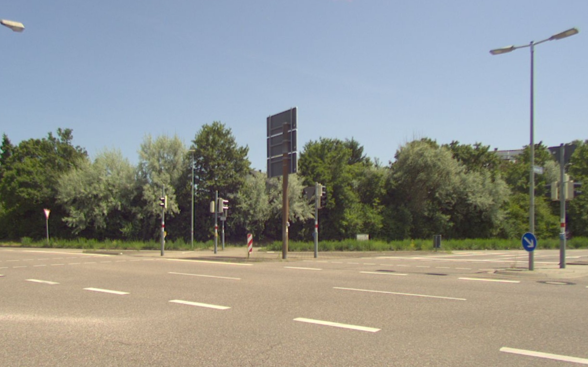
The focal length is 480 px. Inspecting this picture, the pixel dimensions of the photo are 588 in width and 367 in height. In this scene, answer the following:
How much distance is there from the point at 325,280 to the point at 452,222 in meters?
36.7

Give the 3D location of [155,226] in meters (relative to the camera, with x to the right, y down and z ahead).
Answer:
(-11.03, 3.34, 37.02)

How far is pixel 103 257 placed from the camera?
2109 cm

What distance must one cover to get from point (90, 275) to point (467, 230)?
132 ft

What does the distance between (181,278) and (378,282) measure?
518 cm

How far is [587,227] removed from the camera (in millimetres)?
52228

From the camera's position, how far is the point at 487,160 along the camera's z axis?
1945 inches

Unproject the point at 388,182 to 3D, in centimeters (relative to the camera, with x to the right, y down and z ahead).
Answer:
(839, 1, 4565)

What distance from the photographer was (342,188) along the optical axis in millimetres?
40875

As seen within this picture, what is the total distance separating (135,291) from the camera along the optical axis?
10095 mm

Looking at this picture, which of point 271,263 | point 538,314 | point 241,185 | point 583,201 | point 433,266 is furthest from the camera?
point 583,201

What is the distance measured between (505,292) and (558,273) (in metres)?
4.97

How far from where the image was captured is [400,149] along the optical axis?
49877 millimetres

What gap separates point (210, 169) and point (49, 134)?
56.5 feet

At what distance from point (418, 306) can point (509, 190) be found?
1561 inches

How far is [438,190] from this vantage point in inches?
1840

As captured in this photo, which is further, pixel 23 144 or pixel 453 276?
pixel 23 144

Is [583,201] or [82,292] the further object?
[583,201]

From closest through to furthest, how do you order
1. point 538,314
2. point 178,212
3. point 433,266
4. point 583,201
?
1. point 538,314
2. point 433,266
3. point 178,212
4. point 583,201

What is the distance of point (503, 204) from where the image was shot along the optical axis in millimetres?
46935

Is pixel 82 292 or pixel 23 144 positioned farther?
pixel 23 144

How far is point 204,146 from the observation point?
3831cm

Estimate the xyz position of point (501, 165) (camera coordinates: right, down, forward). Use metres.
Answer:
(22.35, -1.78, 57.14)
